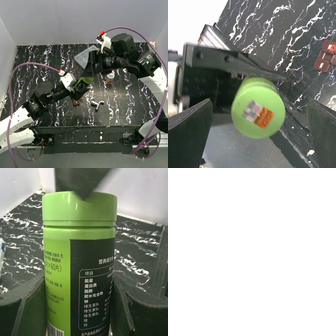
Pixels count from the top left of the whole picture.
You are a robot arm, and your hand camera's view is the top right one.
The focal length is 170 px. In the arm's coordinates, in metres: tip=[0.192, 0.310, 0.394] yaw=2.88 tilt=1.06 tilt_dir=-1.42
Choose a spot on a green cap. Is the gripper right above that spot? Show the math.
Green cap: at (258, 107)
Going straight down, the gripper lands at: (259, 102)
Gap right in the picture: about -0.001 m
Gap up in the picture: about -0.004 m
Picture right, in the arm's axes = (cos(yaw), sin(yaw)) = (cos(2.88), sin(2.88)) = (-0.966, 0.259)
Picture up, in the arm's axes = (-sin(yaw), cos(yaw)) = (-0.259, -0.966)
Move = gap right * picture right + gap up * picture up = -0.001 * (-0.966, 0.259) + (-0.004) * (-0.259, -0.966) = (0.002, 0.004) m
New position = tip + move = (0.192, 0.310) + (0.002, 0.004) = (0.194, 0.314) m
Distance to move = sqrt(0.002^2 + 0.004^2) = 0.004 m
Lined up (within 0.02 m)? 0.004 < 0.02, so yes
